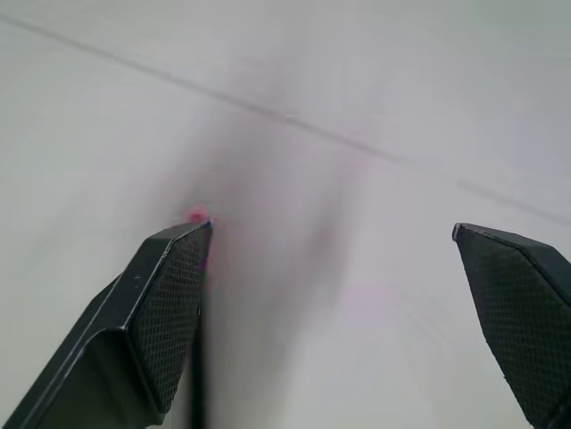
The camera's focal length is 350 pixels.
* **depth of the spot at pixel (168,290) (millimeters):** 70
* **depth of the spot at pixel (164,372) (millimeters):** 68
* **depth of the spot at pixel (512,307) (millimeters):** 74
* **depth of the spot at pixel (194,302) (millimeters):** 86
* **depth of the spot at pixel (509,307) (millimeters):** 74
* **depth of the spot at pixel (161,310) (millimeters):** 67
